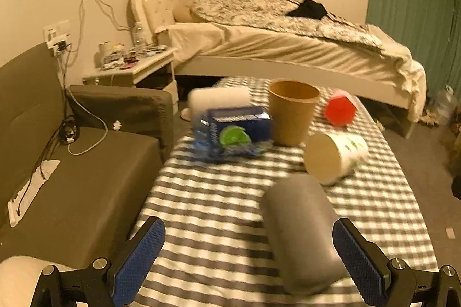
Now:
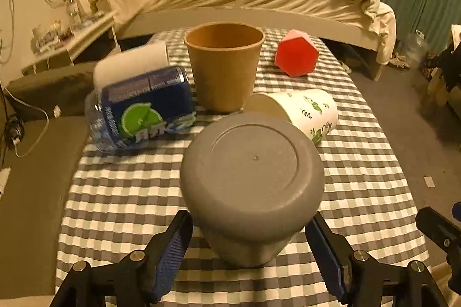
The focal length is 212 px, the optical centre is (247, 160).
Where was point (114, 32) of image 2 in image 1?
[173, 68]
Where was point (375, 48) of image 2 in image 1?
[407, 107]
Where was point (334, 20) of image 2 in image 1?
[371, 79]
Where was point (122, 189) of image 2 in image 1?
[210, 185]
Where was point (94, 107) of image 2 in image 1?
[199, 121]
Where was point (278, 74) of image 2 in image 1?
[325, 124]
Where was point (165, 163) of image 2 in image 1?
[245, 173]
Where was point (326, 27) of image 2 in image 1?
[364, 86]
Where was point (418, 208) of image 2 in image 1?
[437, 257]
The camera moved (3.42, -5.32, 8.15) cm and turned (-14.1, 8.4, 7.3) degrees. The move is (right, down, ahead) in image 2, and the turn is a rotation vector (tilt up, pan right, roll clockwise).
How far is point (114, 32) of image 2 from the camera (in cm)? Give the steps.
Match in image 1: (173, 68)
Lens distortion: too large to triangulate
Depth by eye ≈ 89.1 cm
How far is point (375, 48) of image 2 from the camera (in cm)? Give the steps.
Match in image 1: (407, 107)
Lens distortion: too large to triangulate
Depth by eye ≈ 109.7 cm
